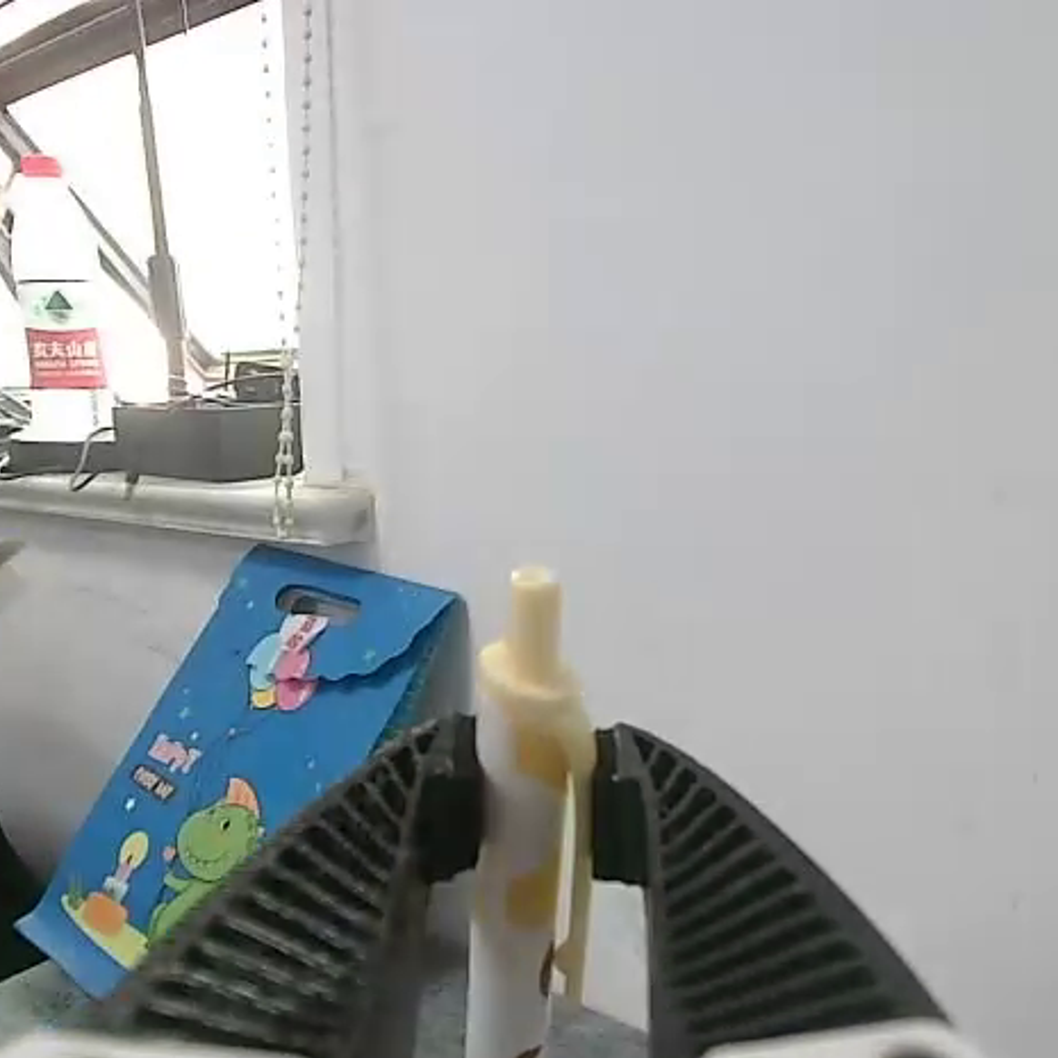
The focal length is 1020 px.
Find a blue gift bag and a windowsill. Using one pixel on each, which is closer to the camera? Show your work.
Blue gift bag: at (246, 774), depth ~ 57.2 cm
Windowsill: at (151, 499), depth ~ 69.7 cm
Comparison: 57.2 < 69.7
Answer: blue gift bag
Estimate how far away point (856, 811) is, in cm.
45.5
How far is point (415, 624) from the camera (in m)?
0.57
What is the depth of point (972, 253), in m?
0.40
